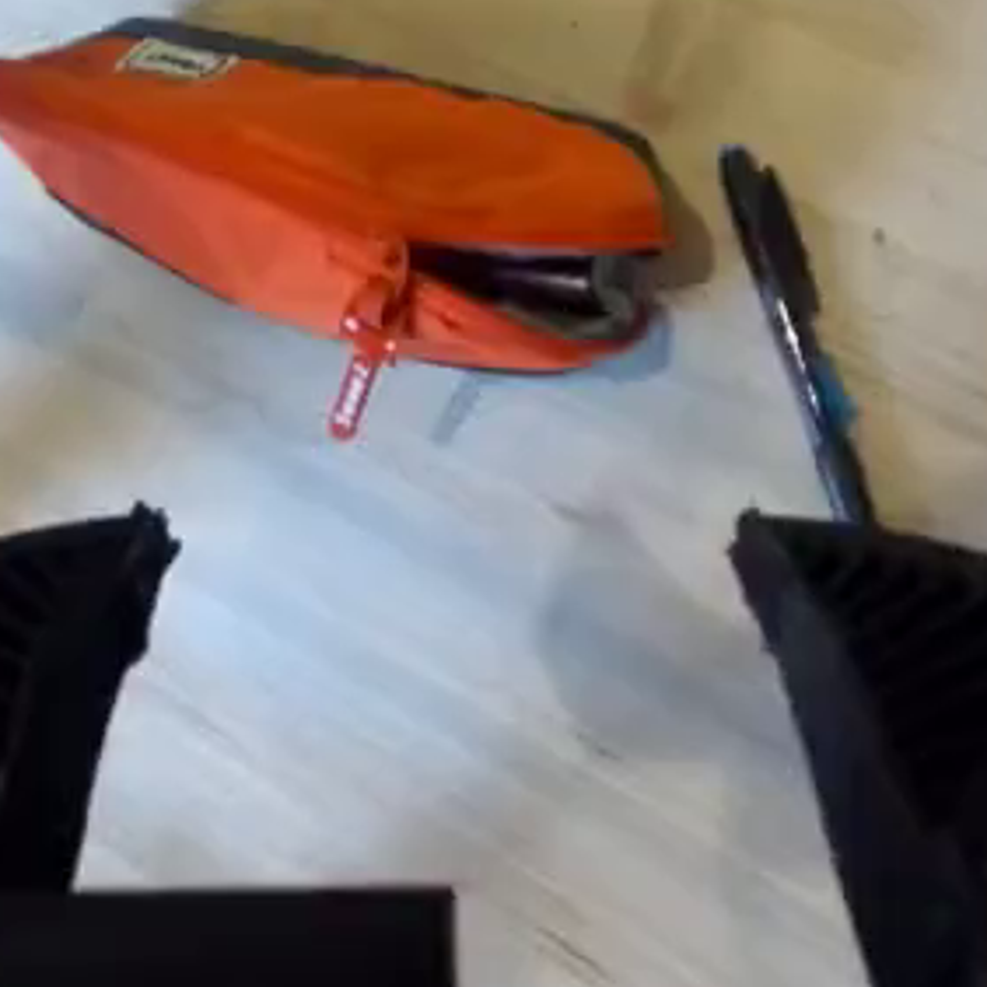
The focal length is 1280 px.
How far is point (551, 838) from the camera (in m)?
0.420
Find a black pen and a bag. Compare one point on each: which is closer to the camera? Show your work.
Black pen: pixel (792, 334), depth ≈ 39.2 cm
Bag: pixel (320, 176), depth ≈ 35.1 cm
Comparison: 35.1 < 39.2
Closer: bag
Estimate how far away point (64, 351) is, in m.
0.489
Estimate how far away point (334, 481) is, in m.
0.449
